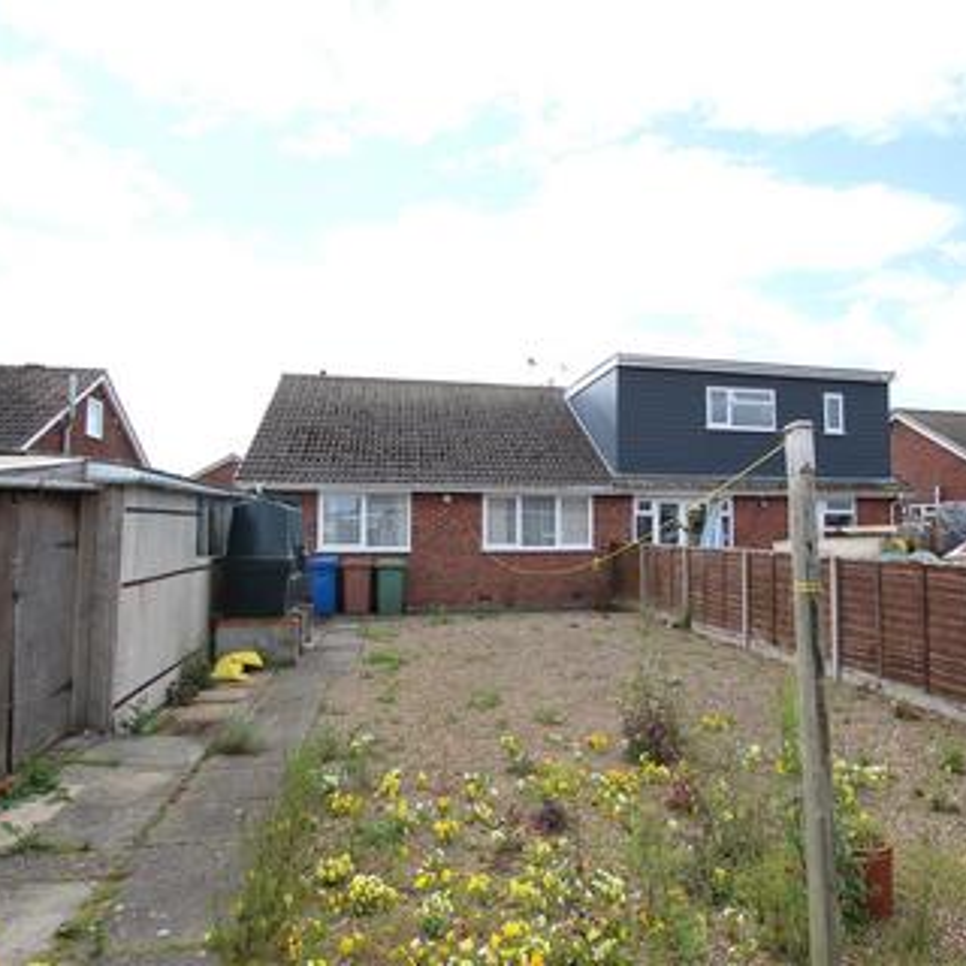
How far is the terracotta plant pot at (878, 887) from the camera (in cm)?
354.9
